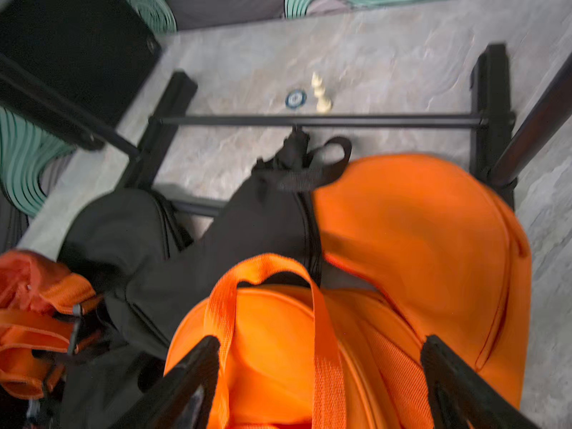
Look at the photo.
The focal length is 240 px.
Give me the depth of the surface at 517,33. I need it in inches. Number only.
12.6
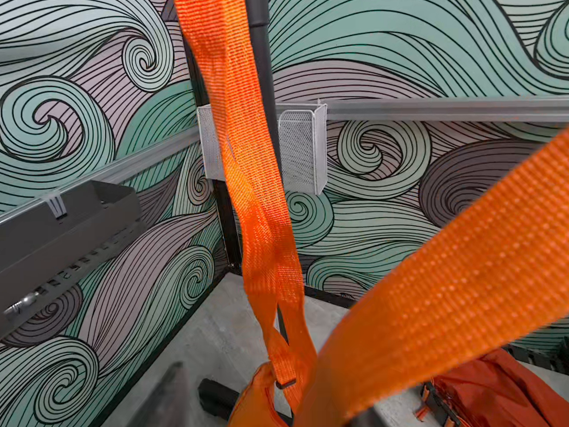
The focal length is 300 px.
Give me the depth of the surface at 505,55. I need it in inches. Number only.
18.0
